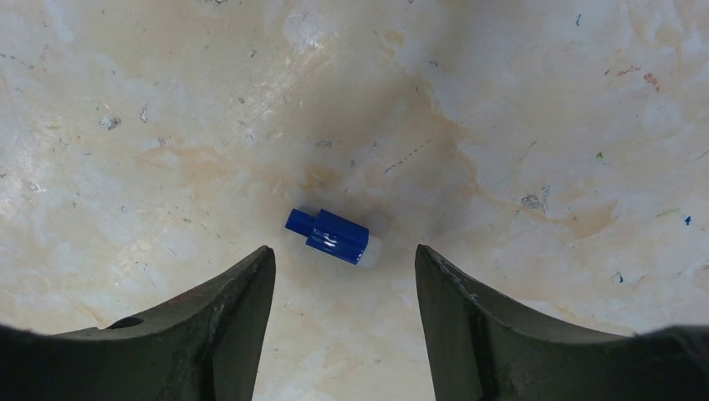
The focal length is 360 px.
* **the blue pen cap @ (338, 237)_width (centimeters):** 1.6
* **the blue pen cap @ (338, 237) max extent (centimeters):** 3.4
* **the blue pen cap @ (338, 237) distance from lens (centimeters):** 14.6
